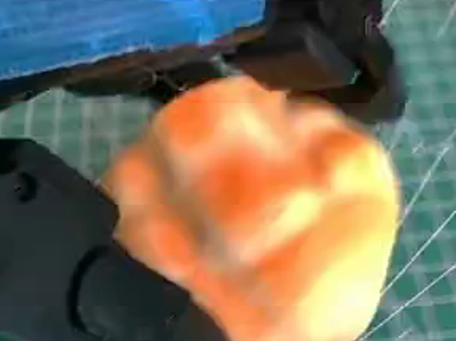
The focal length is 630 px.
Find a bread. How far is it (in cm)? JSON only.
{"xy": [253, 194], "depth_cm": 11.9}
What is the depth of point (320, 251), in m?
0.119
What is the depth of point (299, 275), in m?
0.118
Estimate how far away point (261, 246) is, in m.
0.118
